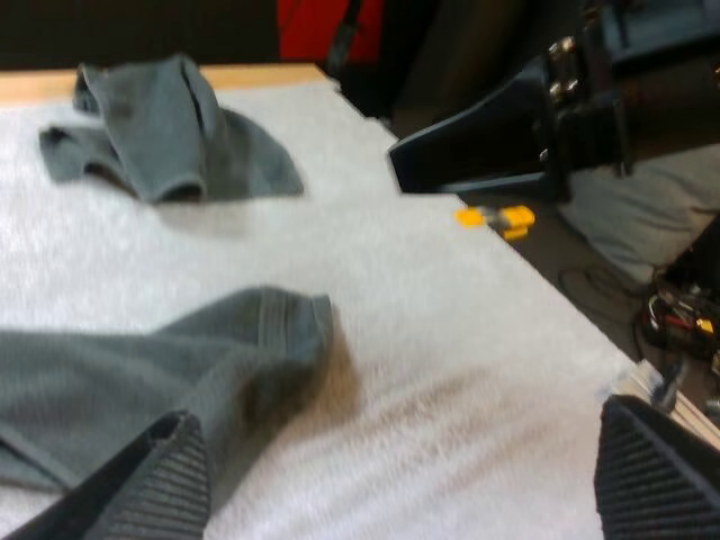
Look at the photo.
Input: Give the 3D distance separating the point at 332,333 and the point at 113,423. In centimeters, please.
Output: 19.2 centimetres
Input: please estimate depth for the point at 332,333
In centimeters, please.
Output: 57.5 centimetres
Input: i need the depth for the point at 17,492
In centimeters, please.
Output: 39.7 centimetres
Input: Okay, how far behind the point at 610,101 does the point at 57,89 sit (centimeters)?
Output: 42.4 centimetres
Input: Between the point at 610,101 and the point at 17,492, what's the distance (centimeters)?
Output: 37.5 centimetres
